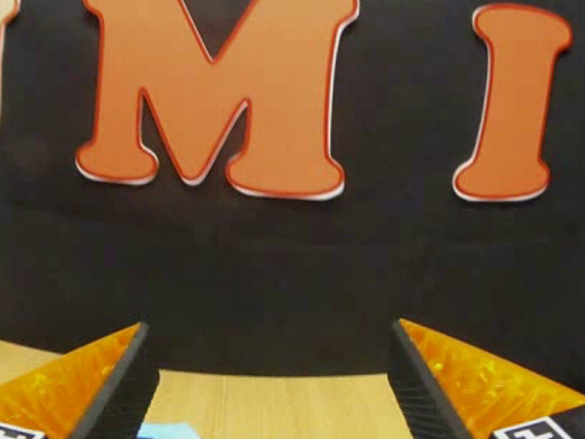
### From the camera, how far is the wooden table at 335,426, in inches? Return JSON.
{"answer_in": 22.8}

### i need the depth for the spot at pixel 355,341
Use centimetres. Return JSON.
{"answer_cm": 68.0}

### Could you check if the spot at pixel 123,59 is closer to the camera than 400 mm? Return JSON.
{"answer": false}

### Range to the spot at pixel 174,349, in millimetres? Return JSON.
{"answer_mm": 675}

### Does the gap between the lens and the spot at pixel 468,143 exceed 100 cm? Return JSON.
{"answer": false}

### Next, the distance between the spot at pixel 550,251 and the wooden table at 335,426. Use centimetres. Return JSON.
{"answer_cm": 42.5}

